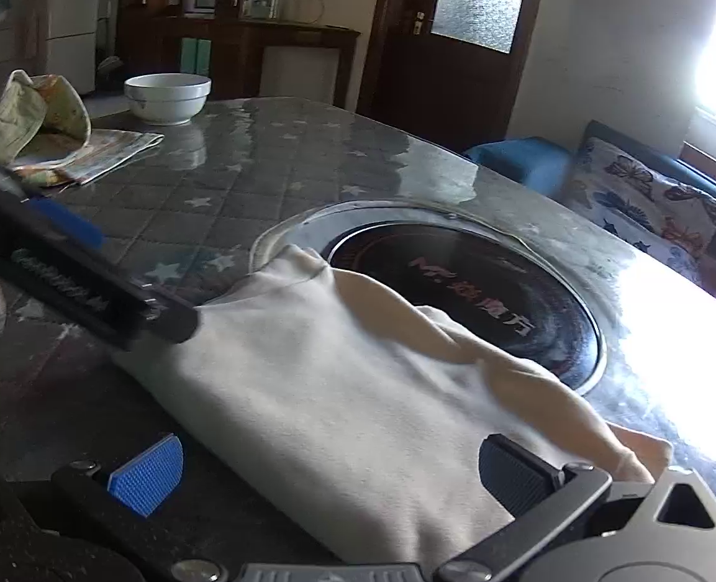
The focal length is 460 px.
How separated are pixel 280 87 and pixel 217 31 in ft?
2.125

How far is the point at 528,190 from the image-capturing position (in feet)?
2.076

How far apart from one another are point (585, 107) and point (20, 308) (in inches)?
81.84

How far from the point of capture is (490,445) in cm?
12.4

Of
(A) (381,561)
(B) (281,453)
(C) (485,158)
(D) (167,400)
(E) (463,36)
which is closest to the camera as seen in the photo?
(A) (381,561)

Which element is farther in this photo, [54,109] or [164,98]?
[164,98]

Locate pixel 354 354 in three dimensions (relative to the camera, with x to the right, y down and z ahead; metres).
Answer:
(-0.002, 0.033, 0.240)

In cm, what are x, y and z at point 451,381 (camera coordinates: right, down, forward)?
(5.0, 4.8, 24.0)

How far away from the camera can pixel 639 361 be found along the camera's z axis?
327 millimetres

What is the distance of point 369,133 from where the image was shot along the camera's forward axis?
27.76 inches

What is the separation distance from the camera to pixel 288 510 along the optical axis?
0.535 feet

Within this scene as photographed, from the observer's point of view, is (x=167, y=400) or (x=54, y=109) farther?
(x=54, y=109)

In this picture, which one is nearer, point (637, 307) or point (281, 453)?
point (281, 453)

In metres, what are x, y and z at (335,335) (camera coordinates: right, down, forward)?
(-0.012, 0.024, 0.247)

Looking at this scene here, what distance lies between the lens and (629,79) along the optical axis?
5.143 ft

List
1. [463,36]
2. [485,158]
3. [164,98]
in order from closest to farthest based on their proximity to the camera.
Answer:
[164,98] → [485,158] → [463,36]

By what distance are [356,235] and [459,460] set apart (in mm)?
250

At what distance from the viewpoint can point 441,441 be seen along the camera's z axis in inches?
7.86

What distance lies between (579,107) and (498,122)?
16.02 inches

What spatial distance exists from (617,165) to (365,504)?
1.794m

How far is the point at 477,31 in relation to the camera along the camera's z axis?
7.121 feet

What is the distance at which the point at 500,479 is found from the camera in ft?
0.382

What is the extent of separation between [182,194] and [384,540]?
0.363 m
